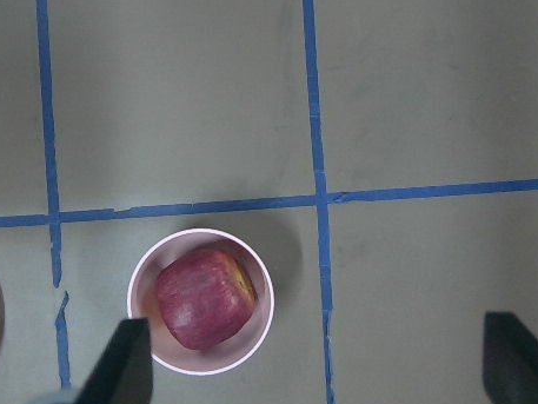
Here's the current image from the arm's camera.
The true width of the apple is 8 cm.
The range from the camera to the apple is 45 cm.
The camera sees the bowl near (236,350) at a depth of 47 cm.
